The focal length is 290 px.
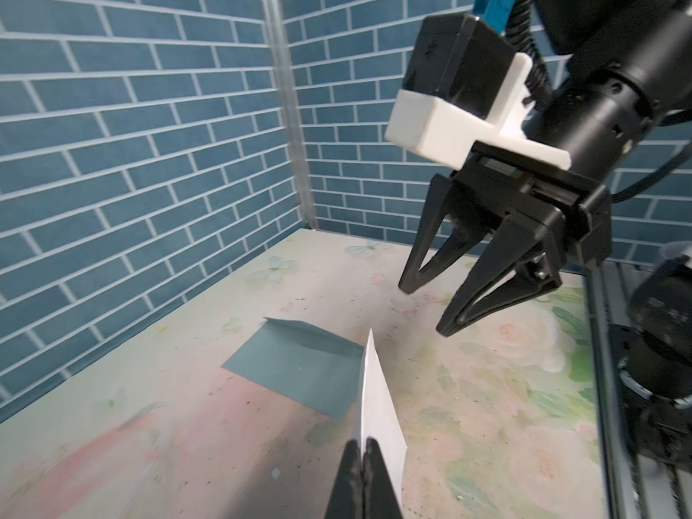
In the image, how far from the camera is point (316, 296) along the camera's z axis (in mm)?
590

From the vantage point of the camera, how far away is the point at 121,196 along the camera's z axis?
530mm

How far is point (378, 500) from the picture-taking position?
0.206 feet

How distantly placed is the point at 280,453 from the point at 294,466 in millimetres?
25

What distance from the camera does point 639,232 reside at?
1.738 ft

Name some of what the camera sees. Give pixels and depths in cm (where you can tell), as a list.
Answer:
- flat-lying envelope [297, 368]: 43.8 cm
- letter [377, 395]

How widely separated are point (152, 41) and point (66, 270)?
0.384 metres

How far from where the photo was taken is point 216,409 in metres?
0.394

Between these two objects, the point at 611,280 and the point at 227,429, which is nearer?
the point at 227,429

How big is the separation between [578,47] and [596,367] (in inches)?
15.43

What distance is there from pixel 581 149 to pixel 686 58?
61mm

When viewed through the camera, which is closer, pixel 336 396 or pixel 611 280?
pixel 336 396

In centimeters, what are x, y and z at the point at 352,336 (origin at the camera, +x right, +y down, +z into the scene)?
(1.2, 12.3, 47.9)

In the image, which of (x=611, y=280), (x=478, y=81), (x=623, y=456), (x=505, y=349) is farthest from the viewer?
(x=611, y=280)

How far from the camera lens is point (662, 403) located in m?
0.307

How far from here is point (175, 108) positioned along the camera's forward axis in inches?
23.03

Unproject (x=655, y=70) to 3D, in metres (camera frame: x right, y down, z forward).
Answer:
(0.163, -0.092, 0.154)

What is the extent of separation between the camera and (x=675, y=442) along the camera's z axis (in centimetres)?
27.3
